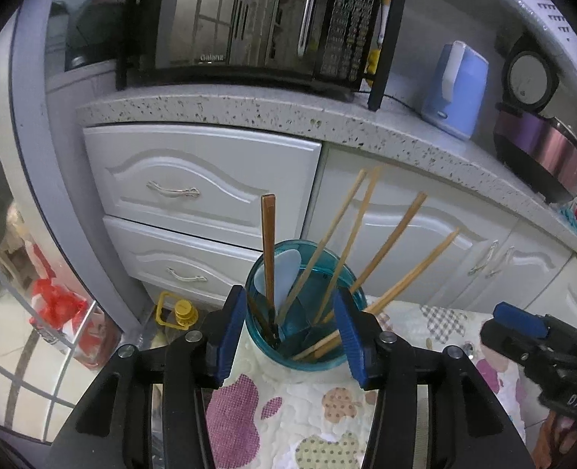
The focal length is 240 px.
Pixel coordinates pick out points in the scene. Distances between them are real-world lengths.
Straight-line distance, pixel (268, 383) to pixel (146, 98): 43.1 cm.
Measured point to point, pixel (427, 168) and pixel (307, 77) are 23.1 cm apart.
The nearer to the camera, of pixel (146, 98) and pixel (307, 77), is pixel (146, 98).
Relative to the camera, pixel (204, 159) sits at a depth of 31.8 cm.
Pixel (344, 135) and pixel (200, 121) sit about 19.5 cm from each other.
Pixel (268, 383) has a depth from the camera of 24.9 cm.
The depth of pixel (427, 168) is 27.9 cm.
